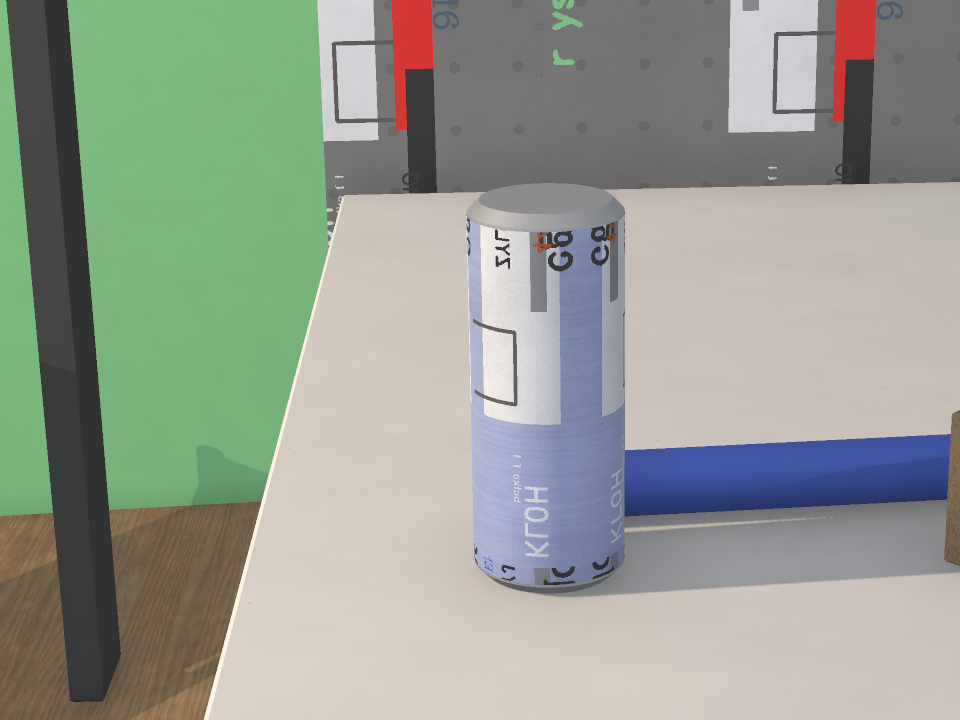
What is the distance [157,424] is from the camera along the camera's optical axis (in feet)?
10.71

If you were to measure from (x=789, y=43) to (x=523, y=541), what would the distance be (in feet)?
2.10

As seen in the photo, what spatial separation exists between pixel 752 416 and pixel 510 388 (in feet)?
0.72

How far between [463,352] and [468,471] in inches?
6.20

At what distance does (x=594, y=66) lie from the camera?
49.47 inches

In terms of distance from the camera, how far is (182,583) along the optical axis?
3014 mm

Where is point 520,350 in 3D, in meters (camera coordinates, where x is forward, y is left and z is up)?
(0.671, -0.013, 0.003)

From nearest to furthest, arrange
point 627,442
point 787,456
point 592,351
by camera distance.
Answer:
point 592,351, point 787,456, point 627,442

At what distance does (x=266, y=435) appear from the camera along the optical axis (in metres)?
3.29

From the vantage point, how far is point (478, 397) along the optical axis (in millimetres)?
690

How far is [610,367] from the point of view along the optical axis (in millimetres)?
682

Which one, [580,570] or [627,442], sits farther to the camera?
[627,442]

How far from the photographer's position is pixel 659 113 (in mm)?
1266

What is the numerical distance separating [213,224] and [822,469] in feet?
8.17

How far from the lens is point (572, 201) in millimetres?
676

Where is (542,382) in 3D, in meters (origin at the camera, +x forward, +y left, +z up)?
(0.673, -0.021, -0.007)

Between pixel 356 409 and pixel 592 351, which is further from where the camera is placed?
pixel 356 409

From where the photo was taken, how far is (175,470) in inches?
129.52

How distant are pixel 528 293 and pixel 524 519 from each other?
8.0cm

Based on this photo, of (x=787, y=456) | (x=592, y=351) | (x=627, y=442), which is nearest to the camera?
(x=592, y=351)

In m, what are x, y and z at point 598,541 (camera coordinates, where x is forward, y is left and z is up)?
(0.696, -0.041, -0.062)

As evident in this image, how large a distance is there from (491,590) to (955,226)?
0.56 m

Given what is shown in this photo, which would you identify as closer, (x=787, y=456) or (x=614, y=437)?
(x=614, y=437)
